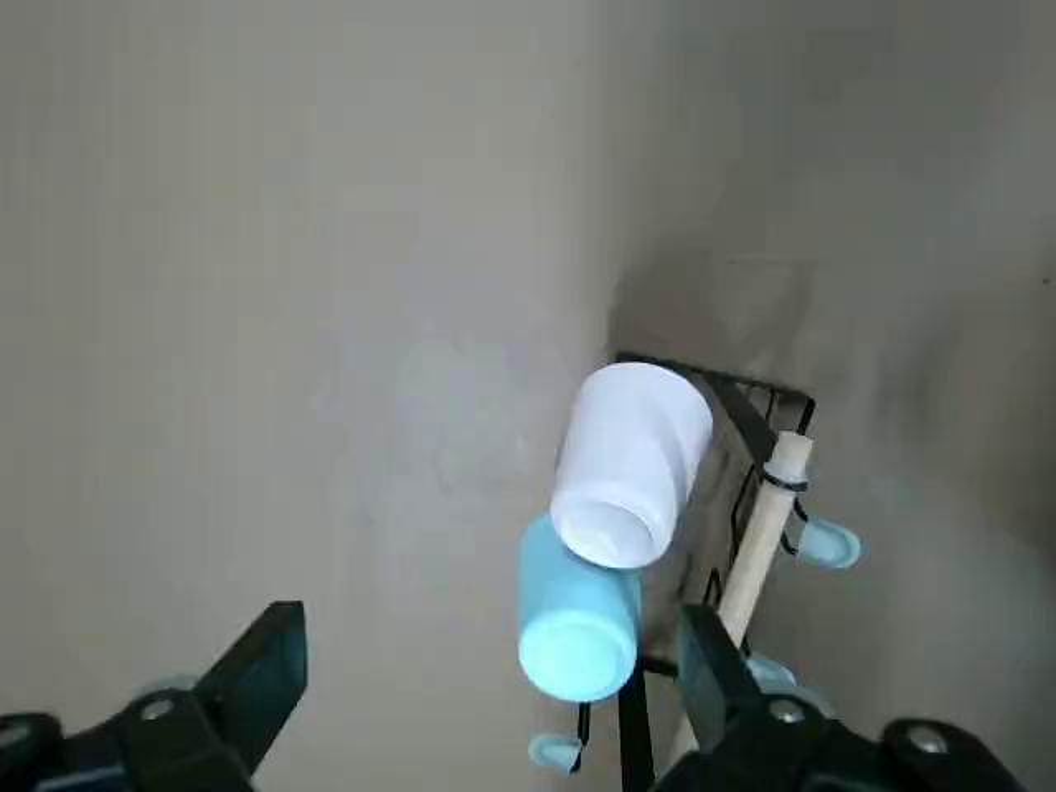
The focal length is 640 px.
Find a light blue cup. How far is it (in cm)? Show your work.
Position in the image: (581, 609)
Edges: (521, 609), (641, 611)
Apparent span = √((641 − 521)² + (611 − 609)²) = 120 px
True span ≈ 5.9 cm
Depth = focal length × true span ÷ apparent span = 640 × 5.9 ÷ 120 = 31.5 cm
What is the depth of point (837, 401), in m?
0.426
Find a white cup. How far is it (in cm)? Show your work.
Position in the image: (639, 428)
Edges: (591, 562), (661, 368)
Apparent span = √((661 − 591)² + (562 − 368)²) = 206 px
True span ≈ 10.6 cm
Depth = focal length × true span ÷ apparent span = 640 × 10.6 ÷ 206 = 32.9 cm
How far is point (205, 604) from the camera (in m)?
0.507
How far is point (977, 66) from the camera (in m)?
0.370
